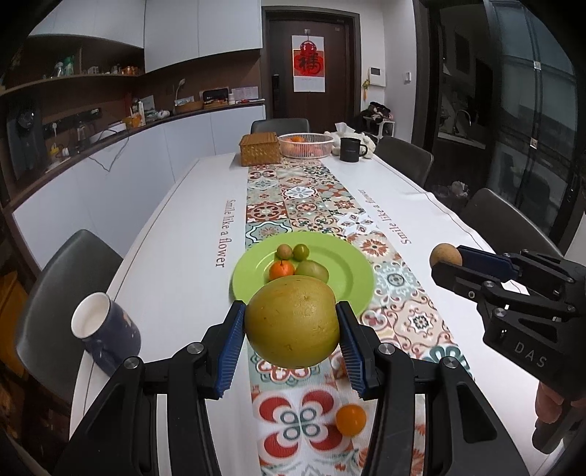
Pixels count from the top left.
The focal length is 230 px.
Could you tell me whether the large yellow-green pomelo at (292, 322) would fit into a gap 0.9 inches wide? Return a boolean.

false

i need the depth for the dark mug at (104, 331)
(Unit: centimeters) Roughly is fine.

19 centimeters

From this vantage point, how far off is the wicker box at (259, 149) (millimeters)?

825 millimeters

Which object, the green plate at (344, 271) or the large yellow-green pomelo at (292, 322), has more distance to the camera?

the green plate

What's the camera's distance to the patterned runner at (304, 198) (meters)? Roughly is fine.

0.60 meters

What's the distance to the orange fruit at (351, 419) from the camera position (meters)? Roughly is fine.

0.17 meters

